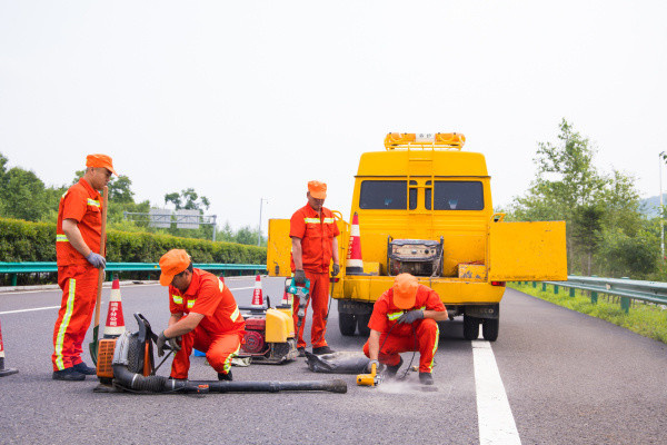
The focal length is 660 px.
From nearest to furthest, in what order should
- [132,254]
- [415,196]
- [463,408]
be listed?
[463,408] < [415,196] < [132,254]

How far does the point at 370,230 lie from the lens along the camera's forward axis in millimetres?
9930

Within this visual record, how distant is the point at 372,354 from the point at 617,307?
418 inches

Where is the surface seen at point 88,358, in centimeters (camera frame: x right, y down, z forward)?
(-248, 138, 669)

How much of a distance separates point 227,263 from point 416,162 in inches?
1131

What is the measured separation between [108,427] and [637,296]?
1013 centimetres

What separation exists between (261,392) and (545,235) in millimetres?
4571

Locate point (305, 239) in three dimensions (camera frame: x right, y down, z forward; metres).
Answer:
(-0.33, 0.20, 7.62)

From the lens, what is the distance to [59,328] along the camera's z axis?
547 cm

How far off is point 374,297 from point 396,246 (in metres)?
1.12

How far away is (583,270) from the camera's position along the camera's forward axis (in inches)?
1831

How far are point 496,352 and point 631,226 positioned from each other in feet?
130

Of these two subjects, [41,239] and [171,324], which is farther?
[41,239]

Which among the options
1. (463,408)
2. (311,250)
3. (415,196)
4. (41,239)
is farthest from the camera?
(41,239)

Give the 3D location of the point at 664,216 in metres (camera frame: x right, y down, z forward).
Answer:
(15.79, -0.29, 31.59)

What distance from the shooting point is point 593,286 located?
52.3 ft

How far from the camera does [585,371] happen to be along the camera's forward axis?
22.0 feet

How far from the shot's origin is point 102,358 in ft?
16.5

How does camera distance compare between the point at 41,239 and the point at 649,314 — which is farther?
the point at 41,239

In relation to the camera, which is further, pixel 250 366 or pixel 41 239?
pixel 41 239

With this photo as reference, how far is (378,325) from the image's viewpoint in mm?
5922

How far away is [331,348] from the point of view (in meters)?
7.94

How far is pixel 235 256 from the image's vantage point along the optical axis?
1534 inches
